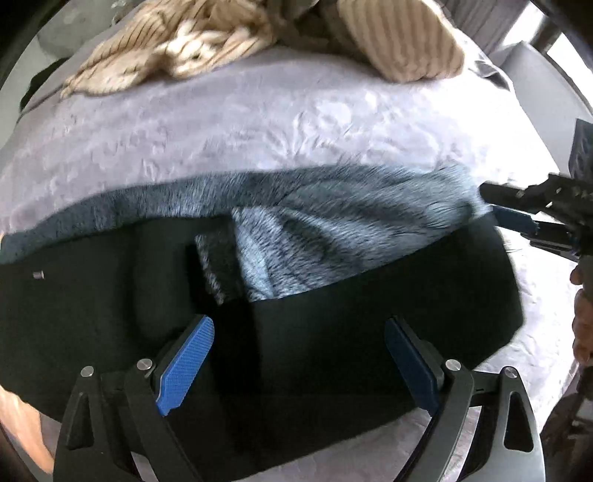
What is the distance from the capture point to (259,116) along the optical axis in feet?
0.634

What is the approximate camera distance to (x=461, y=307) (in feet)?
0.459

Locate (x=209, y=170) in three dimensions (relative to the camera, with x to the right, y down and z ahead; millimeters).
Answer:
(-74, -70, 173)

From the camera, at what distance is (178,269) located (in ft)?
0.440

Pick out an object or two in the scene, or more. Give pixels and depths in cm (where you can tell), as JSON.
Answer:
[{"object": "striped beige cloth", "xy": [178, 48]}, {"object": "black pants", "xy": [304, 333], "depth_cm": 14.3}, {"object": "lilac blanket", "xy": [259, 122], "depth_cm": 19.1}]

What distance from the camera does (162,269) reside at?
13.0cm

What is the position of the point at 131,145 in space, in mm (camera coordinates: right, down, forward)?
(-172, -112, 171)

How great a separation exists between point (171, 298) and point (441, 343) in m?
0.184

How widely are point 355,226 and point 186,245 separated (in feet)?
0.373

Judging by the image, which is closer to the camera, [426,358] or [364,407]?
[426,358]

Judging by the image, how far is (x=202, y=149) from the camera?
0.178 metres

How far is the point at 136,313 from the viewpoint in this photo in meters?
0.118

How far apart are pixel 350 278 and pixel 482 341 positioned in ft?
0.391

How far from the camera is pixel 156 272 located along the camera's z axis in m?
0.128

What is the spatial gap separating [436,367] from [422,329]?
0.259 ft

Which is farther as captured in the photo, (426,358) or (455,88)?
(455,88)

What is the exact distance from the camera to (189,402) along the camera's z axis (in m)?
0.115

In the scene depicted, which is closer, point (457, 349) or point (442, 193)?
point (457, 349)
